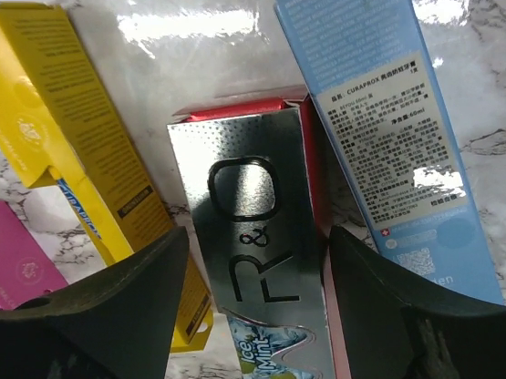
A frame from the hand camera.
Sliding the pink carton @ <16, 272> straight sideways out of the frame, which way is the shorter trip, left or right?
Left.
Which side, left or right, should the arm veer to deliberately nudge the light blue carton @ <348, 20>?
Right.
